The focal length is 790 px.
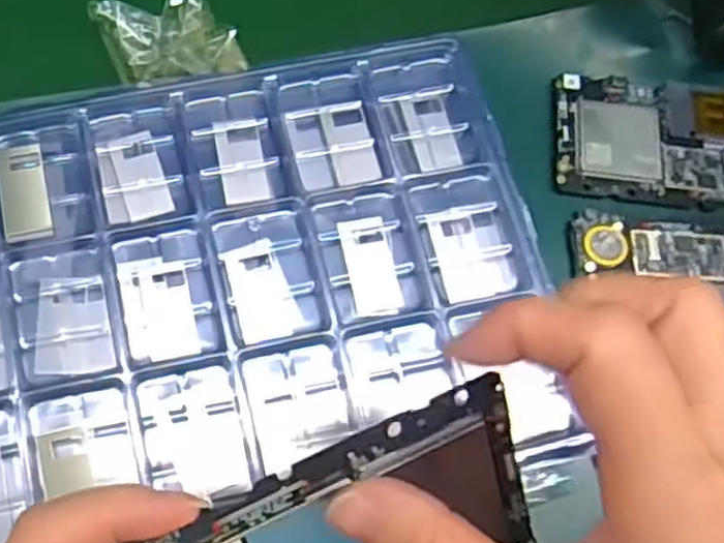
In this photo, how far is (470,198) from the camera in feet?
1.279

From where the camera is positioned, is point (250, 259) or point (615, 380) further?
point (250, 259)

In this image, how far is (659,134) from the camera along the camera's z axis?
432 millimetres

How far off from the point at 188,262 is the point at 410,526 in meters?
0.194

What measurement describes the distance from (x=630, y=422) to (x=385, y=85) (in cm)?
25.8

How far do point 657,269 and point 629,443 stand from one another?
9.85 inches

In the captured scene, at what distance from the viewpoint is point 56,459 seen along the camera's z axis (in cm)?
31.3

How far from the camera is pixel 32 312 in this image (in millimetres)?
330

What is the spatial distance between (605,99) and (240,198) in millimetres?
202

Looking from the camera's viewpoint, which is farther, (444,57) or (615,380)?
(444,57)

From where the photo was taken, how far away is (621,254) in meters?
0.411

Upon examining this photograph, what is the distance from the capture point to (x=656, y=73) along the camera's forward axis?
44.7 cm

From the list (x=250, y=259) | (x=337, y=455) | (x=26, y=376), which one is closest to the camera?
(x=337, y=455)

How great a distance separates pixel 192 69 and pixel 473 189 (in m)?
0.150

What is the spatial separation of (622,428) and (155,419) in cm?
20.7

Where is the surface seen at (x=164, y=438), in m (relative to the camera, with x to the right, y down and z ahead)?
(-0.085, 0.071, 0.330)

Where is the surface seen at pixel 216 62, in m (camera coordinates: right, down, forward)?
(-0.074, -0.106, 0.390)

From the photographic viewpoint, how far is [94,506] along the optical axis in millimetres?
184

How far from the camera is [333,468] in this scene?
0.216 metres

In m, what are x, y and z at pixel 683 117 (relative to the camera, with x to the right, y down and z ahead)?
(0.157, -0.079, 0.440)

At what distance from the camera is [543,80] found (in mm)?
435

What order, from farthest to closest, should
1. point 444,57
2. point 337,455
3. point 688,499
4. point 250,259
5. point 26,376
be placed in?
point 444,57, point 250,259, point 26,376, point 337,455, point 688,499

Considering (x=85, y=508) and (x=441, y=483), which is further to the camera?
(x=441, y=483)
